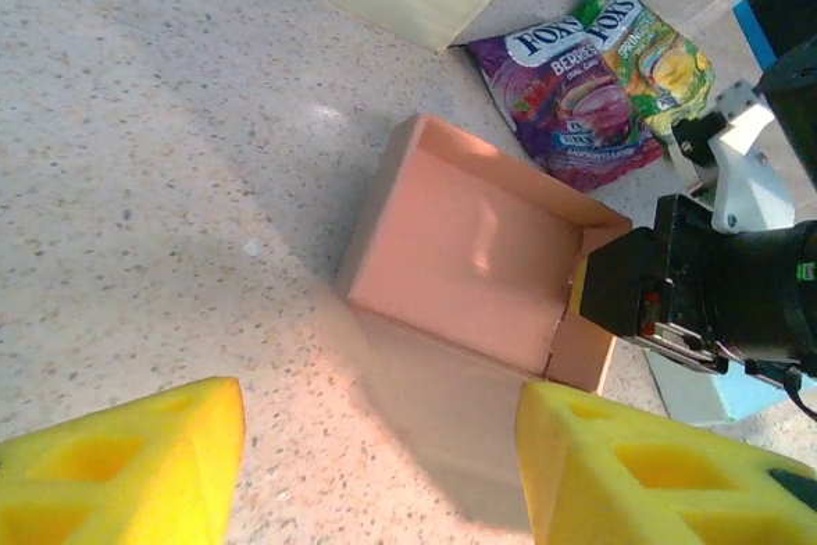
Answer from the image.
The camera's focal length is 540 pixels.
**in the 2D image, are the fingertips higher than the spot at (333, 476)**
yes

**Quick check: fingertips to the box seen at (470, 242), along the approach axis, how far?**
20.0 centimetres

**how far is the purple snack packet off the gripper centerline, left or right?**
right: 13.5 centimetres

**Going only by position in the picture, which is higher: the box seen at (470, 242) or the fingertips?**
the box seen at (470, 242)

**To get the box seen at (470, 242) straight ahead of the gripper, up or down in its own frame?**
down

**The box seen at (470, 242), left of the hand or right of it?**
right

